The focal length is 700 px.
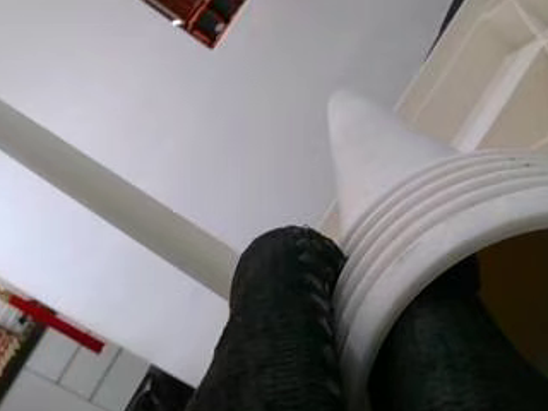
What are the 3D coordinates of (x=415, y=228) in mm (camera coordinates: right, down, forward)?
(15, 3, 75)

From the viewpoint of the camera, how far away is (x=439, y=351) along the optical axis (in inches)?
2.45

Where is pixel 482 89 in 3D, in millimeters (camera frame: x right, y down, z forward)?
(134, -74, 447)

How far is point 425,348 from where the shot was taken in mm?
63

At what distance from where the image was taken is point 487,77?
448mm

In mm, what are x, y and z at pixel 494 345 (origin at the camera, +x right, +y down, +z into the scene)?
(20, 13, 63)

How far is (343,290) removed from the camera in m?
0.077

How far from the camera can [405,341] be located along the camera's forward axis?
0.214 ft

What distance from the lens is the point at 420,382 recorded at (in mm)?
62

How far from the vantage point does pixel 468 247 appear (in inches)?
2.70

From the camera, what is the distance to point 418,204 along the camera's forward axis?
7.9cm

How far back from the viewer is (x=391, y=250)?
0.075 metres
